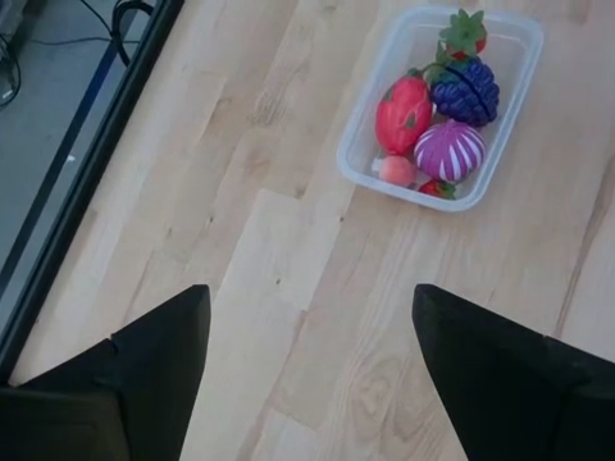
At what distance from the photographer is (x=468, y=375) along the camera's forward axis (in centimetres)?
8.4

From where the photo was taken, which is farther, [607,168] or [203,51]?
[203,51]

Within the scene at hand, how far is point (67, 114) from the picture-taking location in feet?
5.75

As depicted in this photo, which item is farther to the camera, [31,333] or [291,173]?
[31,333]

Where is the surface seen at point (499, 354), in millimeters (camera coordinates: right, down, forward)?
(33, 22, 74)

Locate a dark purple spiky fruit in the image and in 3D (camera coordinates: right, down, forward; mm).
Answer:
[465,92], at (125, -110, 339)

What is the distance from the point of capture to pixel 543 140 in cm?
36.7

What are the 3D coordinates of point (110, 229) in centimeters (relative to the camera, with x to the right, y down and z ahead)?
(-22.7, -0.1, 46.1)

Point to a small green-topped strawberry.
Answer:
[460,31]

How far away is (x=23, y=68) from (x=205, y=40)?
1.96m

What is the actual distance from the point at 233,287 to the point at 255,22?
0.31 m

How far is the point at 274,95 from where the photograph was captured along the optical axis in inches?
17.66

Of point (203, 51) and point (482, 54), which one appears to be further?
point (203, 51)

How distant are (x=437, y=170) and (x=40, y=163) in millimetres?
1908

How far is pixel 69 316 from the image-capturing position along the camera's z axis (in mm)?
447

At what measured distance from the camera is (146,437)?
0.07 metres

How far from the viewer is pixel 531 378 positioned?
0.07 metres

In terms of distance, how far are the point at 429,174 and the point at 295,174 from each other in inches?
5.19

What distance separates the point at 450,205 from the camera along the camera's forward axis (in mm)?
322
